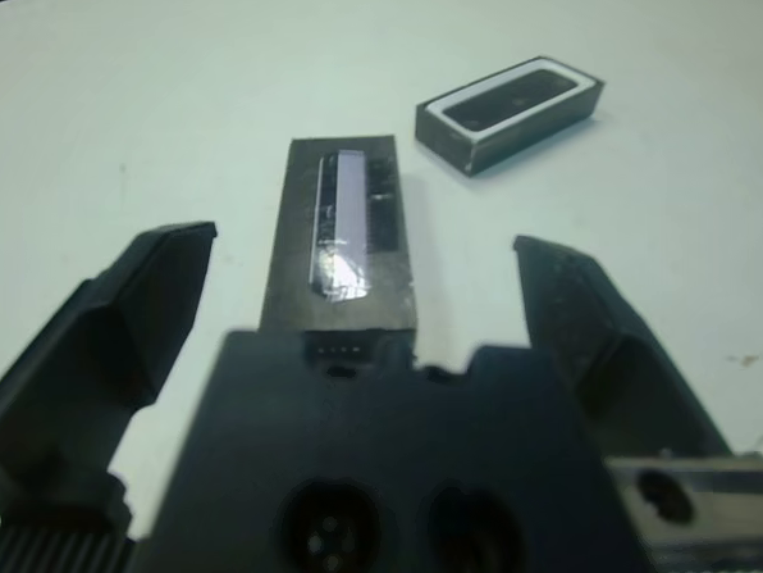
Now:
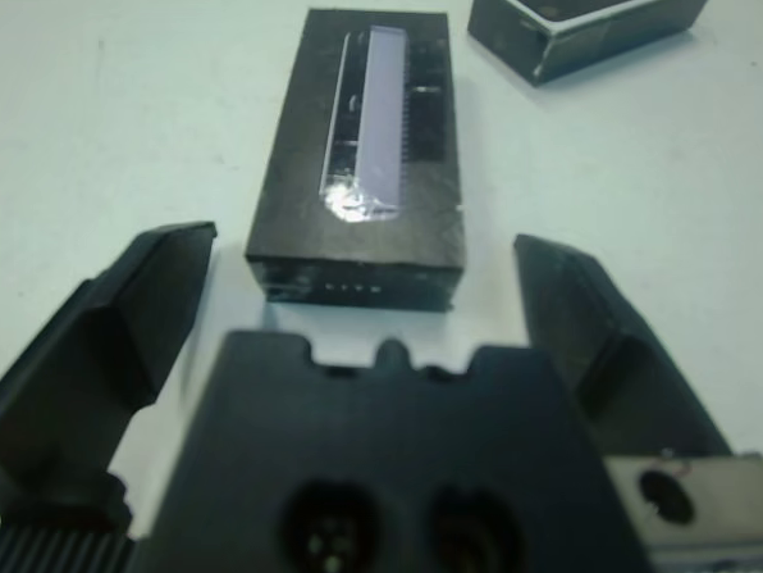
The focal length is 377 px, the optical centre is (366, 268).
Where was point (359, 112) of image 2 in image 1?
[334, 218]
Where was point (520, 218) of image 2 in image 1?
[464, 283]
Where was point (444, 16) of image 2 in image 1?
[392, 137]
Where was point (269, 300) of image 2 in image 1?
hidden
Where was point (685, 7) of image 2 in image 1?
[583, 102]
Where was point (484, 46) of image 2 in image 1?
[428, 148]
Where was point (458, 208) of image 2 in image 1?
[410, 285]
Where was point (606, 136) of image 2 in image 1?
[526, 212]
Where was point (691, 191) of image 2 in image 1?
[595, 249]
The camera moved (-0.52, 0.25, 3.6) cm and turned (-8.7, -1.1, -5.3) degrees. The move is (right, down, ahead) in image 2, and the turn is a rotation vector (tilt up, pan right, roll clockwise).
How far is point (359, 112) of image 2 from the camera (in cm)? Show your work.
Same point in image 1: (334, 218)
Lens distortion: small
Corrected for the turn = (334, 218) rotated by (8.7, 1.1, 5.3) degrees = (348, 156)
Shift in y = 156 − 112 = 44 px
Pixels from centre = 156 − 268 = -112 px
Depth = (focal length × move down − pixels from centre × move ahead) / shift = (377 × 0.25 − (-112) × 3.6) / 44 = (94.25 − (-403.2)) / 44 = 497.45 / 44 = 11.3 cm
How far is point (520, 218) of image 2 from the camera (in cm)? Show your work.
Same point in image 1: (464, 283)
Lens distortion: small
Corrected for the turn = (464, 283) rotated by (8.7, 1.1, 5.3) degrees = (473, 235)
Shift in x = 473 − 520 = -47 px
Pixels from centre = 473 − 366 = 107 px
Depth = (focal length × move right − pixels from centre × move ahead) / shift = (377 × (-0.52) − 107 × 3.6) / (-47) = (-196.04 − 385.2) / (-47) = -581.24 / (-47) = 12.4 cm
